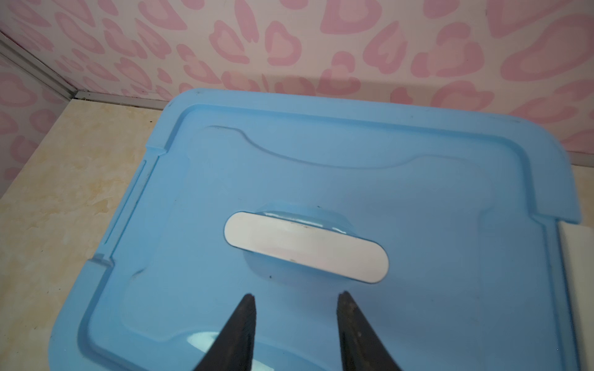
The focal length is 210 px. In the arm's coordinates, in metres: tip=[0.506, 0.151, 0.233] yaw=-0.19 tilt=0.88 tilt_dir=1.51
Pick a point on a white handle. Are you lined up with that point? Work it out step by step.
White handle: pixel (305, 247)
Spot straight below the gripper: (303, 297)
Error right in the image ≈ 0.003 m
Error up in the image ≈ 0.029 m
Image right, in the arm's axes = (cos(yaw), sin(yaw)) = (cos(-0.19), sin(-0.19)) = (0.982, -0.189)
Image up, in the arm's axes = (-sin(yaw), cos(yaw)) = (0.189, 0.982)
Move = error right × image right + error up × image up = 0.003 × (0.982, -0.189) + 0.029 × (0.189, 0.982) = (0.008, 0.028) m
Goal = tip + move = (0.506, 0.151) + (0.008, 0.028) = (0.514, 0.179) m
Length of the move = √(0.008² + 0.028²) = 0.029 m
Lined up (within 0.02 m)? 0.029 ≥ 0.02, so no
